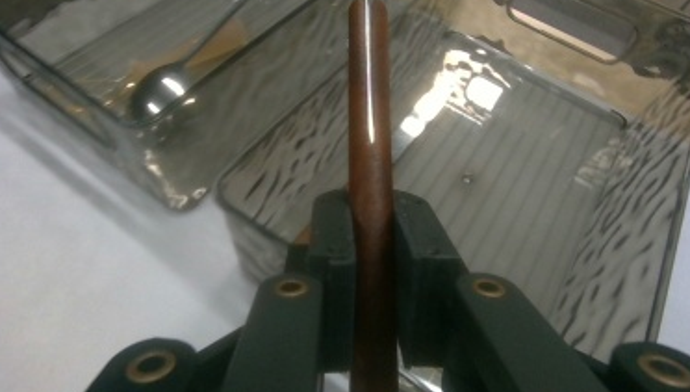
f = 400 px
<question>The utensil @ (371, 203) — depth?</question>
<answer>9.5cm.</answer>
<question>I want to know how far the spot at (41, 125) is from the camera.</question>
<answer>23.5cm.</answer>
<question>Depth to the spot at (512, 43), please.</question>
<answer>31.6cm.</answer>
